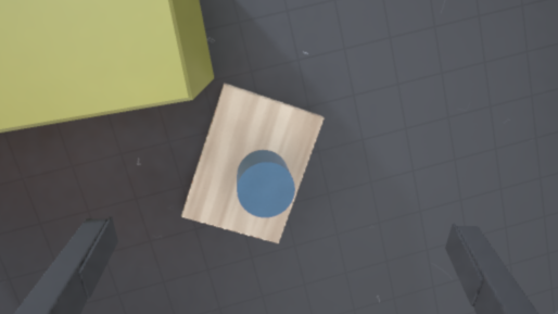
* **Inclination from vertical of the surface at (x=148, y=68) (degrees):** 90
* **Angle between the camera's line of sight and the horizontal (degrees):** 75
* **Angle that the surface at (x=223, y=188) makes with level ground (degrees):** 0
